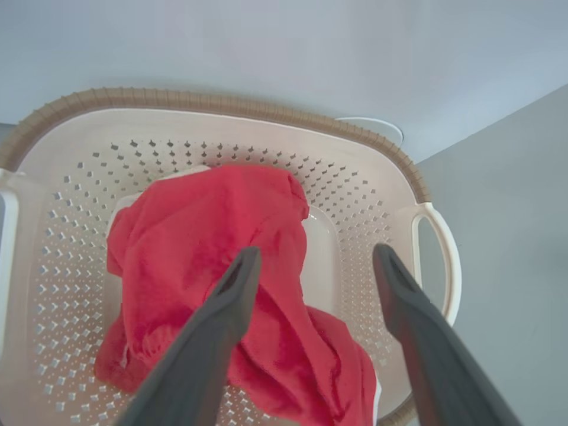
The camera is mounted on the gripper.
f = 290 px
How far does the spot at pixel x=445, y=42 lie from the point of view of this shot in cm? about 18.6 centimeters
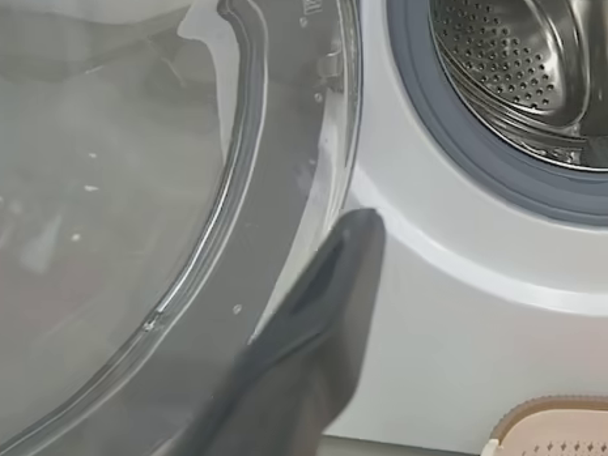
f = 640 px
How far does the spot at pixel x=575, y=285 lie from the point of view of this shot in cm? about 53.2 centimeters
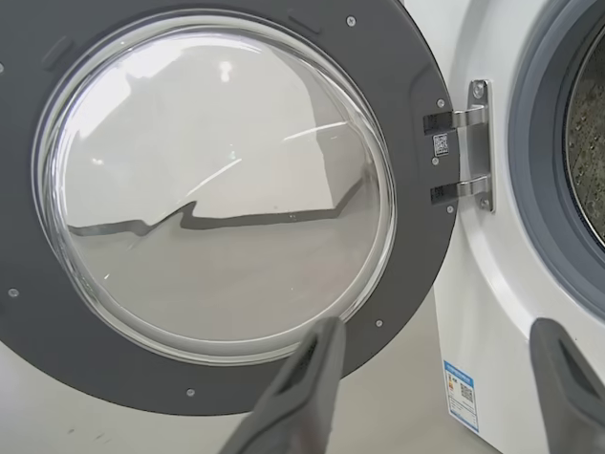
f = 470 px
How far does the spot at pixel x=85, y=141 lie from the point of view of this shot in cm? about 43.6 centimeters
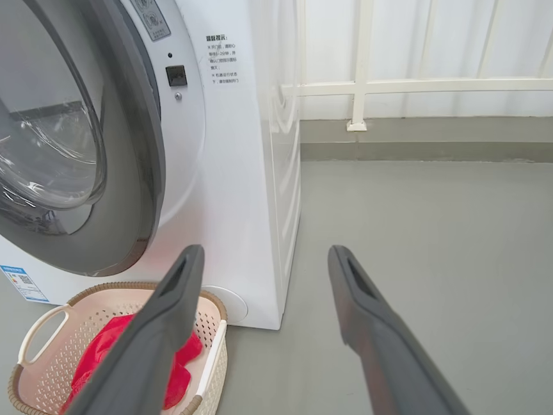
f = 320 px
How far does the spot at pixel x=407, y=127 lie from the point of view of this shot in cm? about 133.0 centimeters
